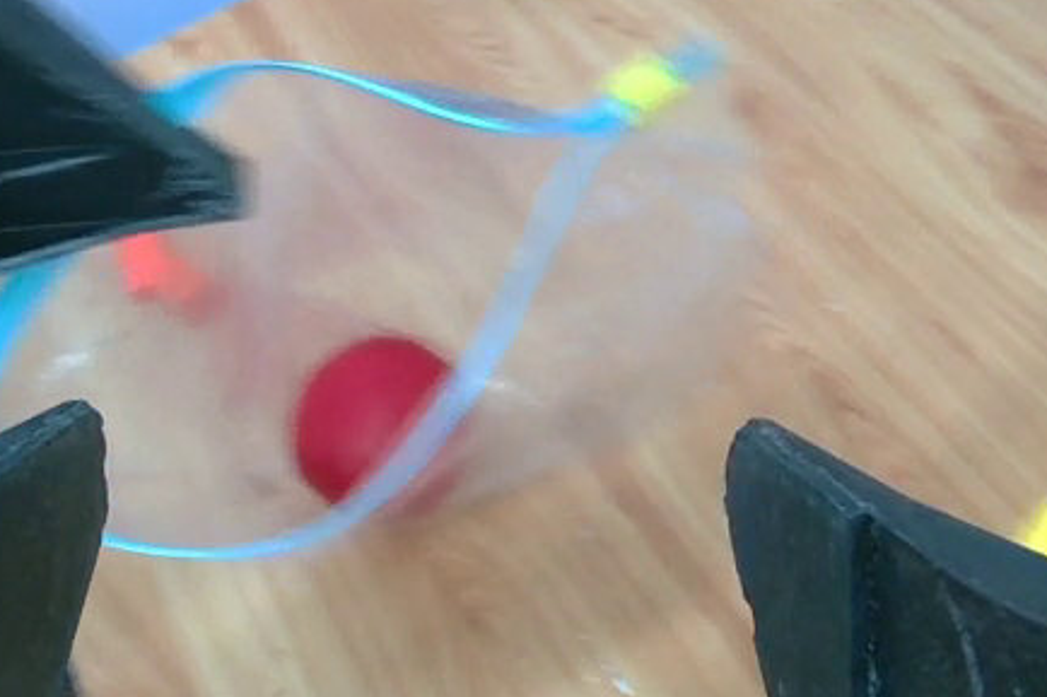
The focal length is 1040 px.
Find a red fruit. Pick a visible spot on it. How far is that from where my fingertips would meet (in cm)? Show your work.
Where the fingertips would meet: at (413, 431), depth: about 14.9 cm
Red fruit: at (370, 389), depth: about 42.5 cm
Ahead = object depth - fingertip depth = 42.5 - 14.9 = 27.6 cm
Right of the fingertips: about -2.9 cm
Down from the fingertips: about 1.6 cm
Straight-line distance = sqrt(ahead^2 + right^2 + down^2) = sqrt(27.6^2 + (-2.9)^2 + 1.6^2) = 27.8 cm
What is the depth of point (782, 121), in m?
0.594
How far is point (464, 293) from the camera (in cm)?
56.4
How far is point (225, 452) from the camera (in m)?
0.533
